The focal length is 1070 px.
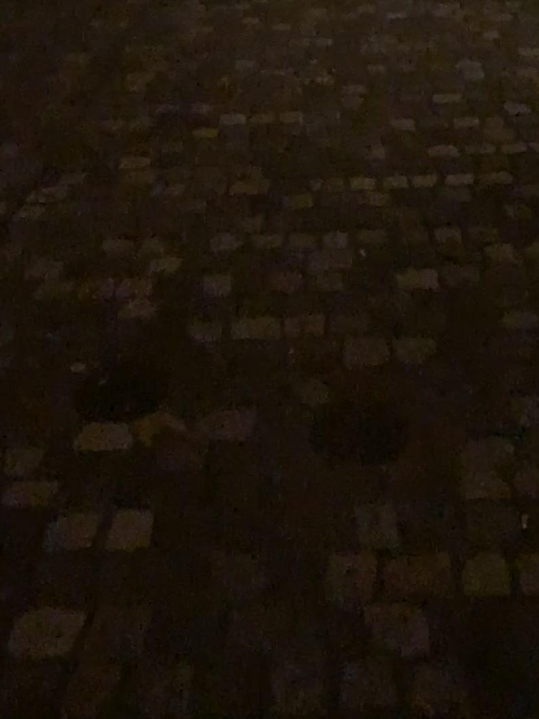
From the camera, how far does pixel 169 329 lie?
2281mm

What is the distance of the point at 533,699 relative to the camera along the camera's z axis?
1.43 meters

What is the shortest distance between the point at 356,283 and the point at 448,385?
426 mm

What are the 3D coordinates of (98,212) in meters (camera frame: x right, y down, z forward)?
(-0.44, -0.38, 2.77)

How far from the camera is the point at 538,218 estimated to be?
2.58m

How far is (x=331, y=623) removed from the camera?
1580 mm

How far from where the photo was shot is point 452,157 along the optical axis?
115 inches

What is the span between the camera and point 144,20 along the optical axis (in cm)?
416

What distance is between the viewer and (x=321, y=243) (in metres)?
2.55

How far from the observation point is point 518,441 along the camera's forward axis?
6.19ft

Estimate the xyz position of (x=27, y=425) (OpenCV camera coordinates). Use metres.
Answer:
(-0.45, 0.12, 2.03)

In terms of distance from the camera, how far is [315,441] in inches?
76.5

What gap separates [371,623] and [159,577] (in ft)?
1.12

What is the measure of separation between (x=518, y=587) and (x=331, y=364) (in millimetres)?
671

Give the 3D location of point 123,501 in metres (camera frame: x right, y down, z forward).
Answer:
(-0.24, 0.24, 1.83)

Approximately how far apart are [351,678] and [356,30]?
295 centimetres
